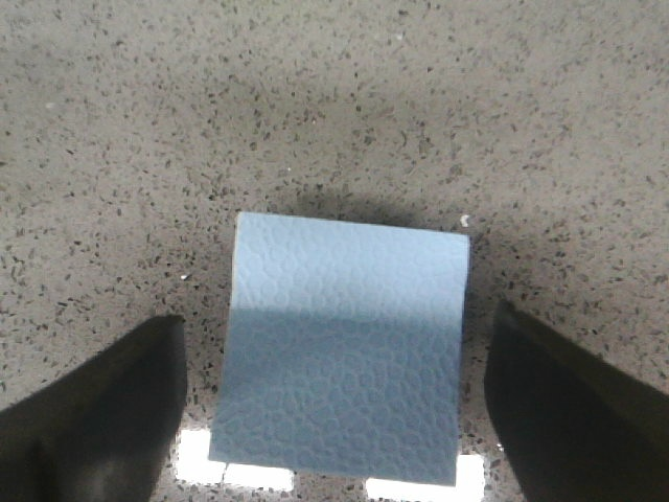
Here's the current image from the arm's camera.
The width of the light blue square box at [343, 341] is 2.2 inches.
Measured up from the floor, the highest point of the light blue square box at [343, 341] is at 2.4 inches.
